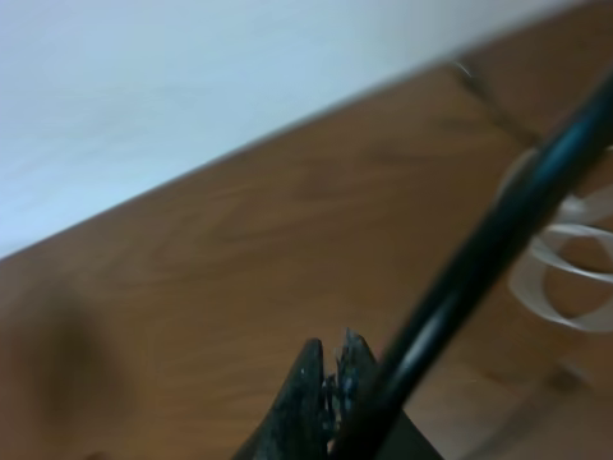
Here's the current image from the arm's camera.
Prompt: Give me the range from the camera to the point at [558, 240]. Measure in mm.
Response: 355

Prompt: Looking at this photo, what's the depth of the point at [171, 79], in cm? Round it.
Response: 42

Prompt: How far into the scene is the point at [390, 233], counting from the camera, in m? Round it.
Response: 0.42

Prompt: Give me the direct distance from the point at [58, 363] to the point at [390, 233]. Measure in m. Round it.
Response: 0.51

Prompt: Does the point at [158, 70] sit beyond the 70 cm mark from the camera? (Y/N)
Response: N

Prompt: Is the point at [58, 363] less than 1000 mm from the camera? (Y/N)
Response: Y

